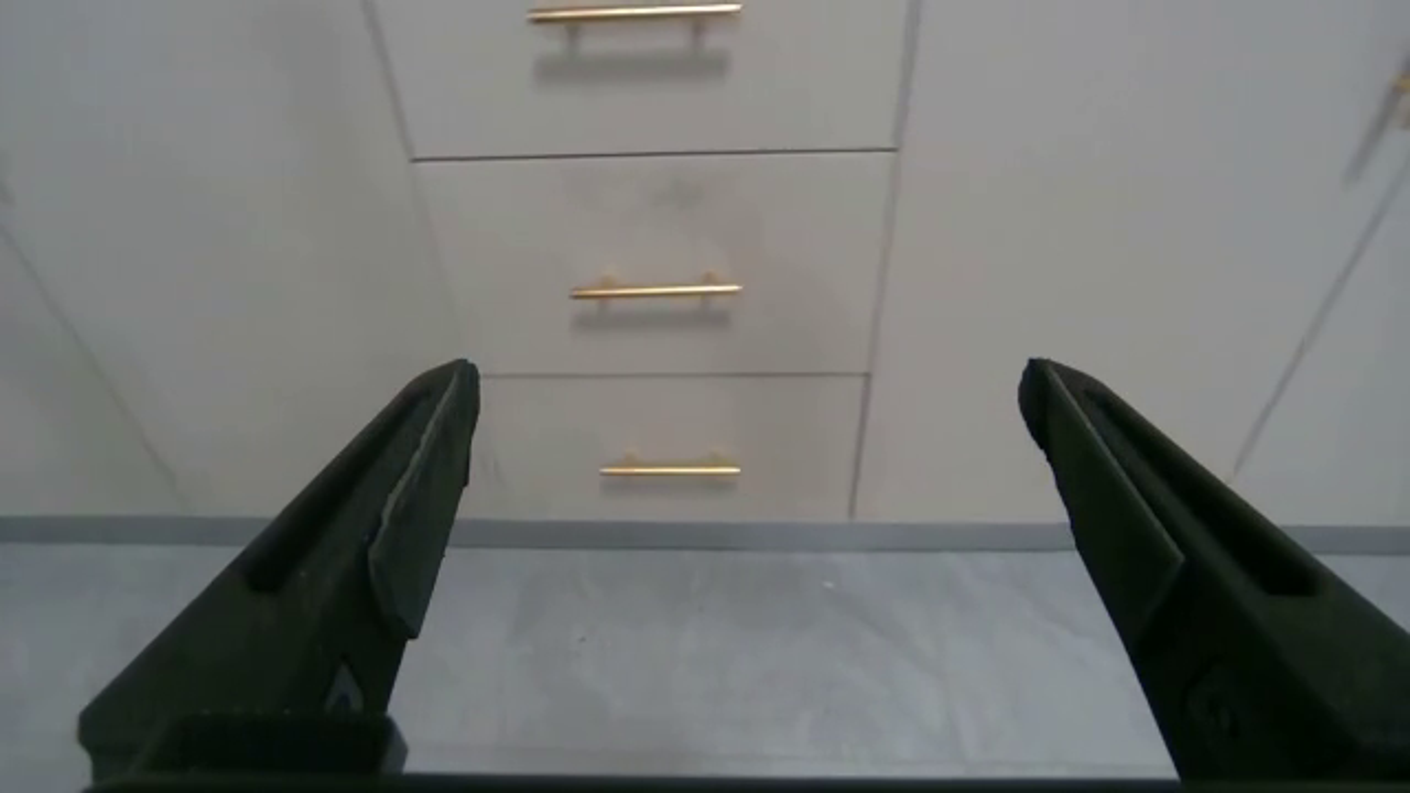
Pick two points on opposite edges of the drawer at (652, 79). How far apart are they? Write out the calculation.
Physical span: about 38.6 cm
Edges: (395, 79), (899, 79)
Span in the image = 899 - 395 = 504 px
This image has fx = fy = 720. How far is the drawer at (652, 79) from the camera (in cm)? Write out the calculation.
Depth = focal length * physical span / span in the image = 720 * 38.6 / 504 = 55.1 cm
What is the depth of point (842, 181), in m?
0.586
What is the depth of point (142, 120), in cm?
58.9
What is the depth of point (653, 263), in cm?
63.9
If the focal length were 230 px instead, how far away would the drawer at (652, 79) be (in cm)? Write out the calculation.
Depth = focal length * physical span / span in the image = 230 * 38.6 / 504 = 17.6 cm
